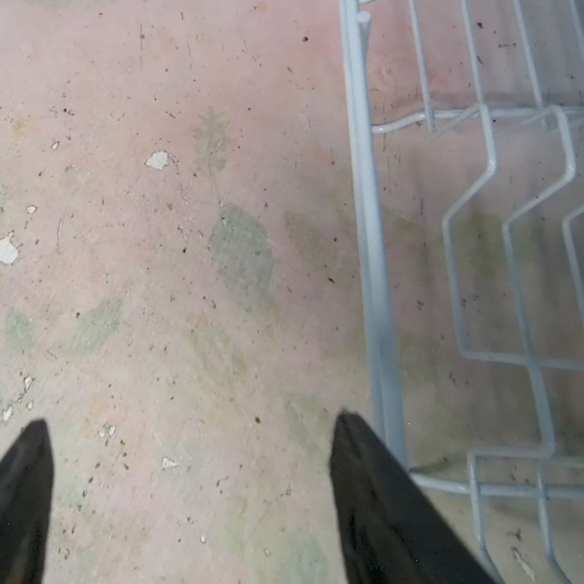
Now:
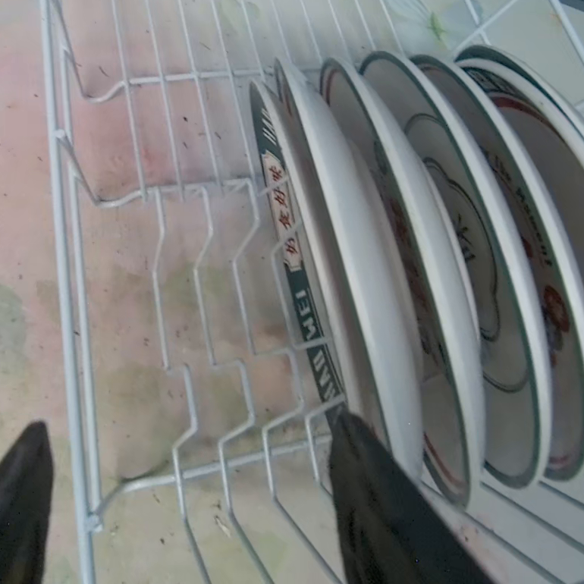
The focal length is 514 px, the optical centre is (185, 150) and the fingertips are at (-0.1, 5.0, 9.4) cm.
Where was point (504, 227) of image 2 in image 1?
out of view
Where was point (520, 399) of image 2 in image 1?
out of view
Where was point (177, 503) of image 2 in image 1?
[471, 521]
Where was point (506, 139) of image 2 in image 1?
out of view
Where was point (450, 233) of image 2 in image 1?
out of view
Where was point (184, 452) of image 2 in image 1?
[481, 461]
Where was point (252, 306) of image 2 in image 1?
[579, 284]
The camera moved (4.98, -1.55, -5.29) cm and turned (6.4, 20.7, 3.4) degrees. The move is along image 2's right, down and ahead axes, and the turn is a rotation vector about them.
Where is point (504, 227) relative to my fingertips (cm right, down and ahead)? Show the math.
In image 1: out of view, so can't triangulate
Depth by eye ~ 18.1 cm
Right of the camera ~ 11.2 cm
Down from the camera ~ 2.5 cm
From the fingertips = (right, down, depth) - fingertips = (11.2, 2.5, 18.1) - (-0.1, 5.0, 9.4) = (11.3, -2.5, 8.7) cm
Is that point where the fingertips would close? no
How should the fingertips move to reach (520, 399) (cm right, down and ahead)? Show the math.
In image 1: out of view, so can't triangulate
Depth by eye ~ 18.4 cm
Right of the camera ~ 12.0 cm
Down from the camera ~ 8.3 cm
From the fingertips = (right, down, depth) - fingertips = (12.0, 8.3, 18.4) - (-0.1, 5.0, 9.4) = (12.1, 3.3, 9.0) cm
Is that point where the fingertips would close? no
